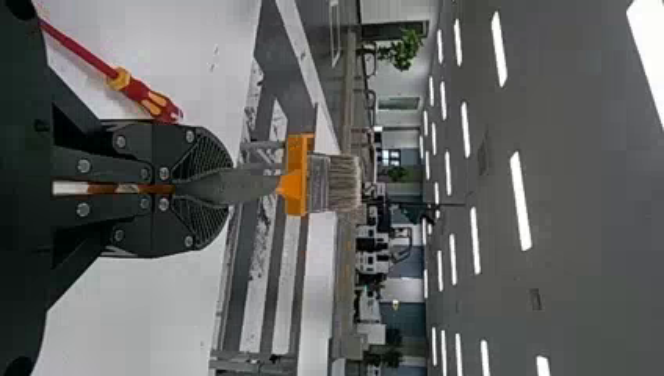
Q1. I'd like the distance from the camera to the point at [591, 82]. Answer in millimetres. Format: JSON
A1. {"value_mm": 2856}

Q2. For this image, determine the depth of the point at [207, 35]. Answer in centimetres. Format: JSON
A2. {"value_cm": 56.7}

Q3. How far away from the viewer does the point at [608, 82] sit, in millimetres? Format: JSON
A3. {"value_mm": 2615}

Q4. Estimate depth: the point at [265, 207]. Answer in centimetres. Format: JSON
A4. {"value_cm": 290.5}

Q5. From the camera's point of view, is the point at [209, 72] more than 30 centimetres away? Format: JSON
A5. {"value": true}

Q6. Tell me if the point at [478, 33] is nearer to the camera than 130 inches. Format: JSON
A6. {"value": false}

